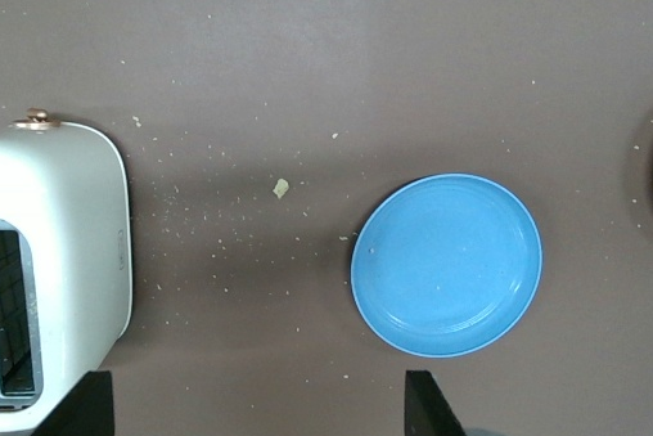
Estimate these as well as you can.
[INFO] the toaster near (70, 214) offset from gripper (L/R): 15 cm left
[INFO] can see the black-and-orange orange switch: No
